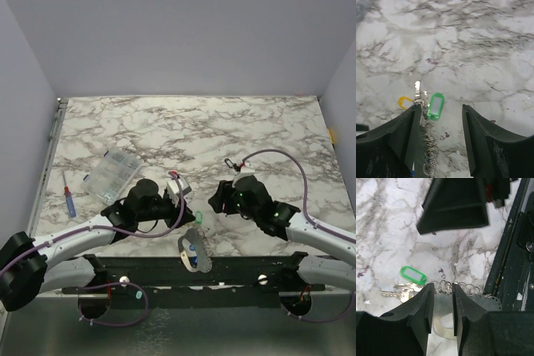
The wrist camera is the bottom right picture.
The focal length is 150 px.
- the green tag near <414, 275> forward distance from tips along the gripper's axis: 7.6 cm.
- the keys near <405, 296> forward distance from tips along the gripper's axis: 4.1 cm.
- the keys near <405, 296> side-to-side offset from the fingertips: Left 6.8 cm.
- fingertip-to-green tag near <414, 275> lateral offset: Left 5.6 cm.
